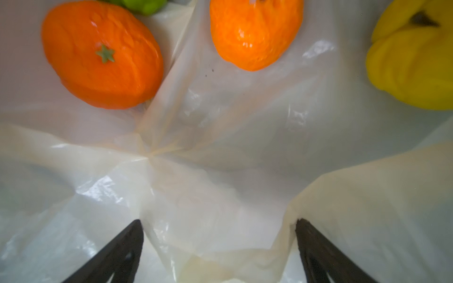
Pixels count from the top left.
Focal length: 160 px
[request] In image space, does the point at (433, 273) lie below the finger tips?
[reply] Yes.
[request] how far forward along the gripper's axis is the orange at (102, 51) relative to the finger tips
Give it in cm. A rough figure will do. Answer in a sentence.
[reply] Ignoring sideways offset, the orange at (102, 51) is ahead of the fingertips along the tool axis by 5 cm.
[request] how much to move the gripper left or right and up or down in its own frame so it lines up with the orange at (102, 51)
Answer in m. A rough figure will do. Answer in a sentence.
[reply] In the gripper's frame, pointing the fingers straight at the orange at (102, 51) calls for a shift of 0.07 m to the left and 0.09 m up.
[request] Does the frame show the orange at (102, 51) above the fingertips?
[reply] Yes.
